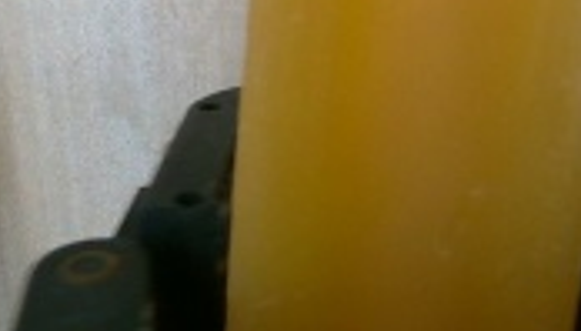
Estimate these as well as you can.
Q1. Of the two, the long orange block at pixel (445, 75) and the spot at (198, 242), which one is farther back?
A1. spot at (198, 242)

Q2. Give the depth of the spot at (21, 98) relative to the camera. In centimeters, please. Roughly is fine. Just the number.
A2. 13

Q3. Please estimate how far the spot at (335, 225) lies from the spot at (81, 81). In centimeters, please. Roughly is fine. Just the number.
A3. 8

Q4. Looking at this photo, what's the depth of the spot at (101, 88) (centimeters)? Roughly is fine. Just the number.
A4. 13

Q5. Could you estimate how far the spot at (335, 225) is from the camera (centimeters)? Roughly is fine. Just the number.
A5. 6

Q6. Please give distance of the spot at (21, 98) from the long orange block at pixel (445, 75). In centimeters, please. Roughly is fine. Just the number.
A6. 9

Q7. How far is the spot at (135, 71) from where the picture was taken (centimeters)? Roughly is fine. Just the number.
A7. 13

